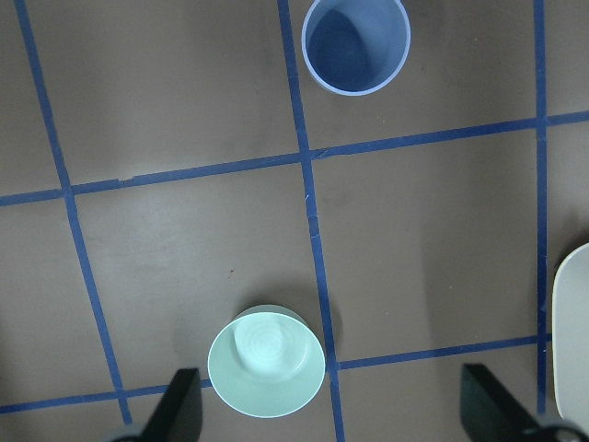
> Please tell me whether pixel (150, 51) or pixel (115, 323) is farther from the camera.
Pixel (115, 323)
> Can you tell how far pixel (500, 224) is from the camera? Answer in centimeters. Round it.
Approximately 45 centimetres
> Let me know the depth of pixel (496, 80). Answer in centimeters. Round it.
Approximately 41 centimetres
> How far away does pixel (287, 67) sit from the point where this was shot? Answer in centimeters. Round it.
Approximately 41 centimetres
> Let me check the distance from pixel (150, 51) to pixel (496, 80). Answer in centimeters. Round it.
Approximately 33 centimetres
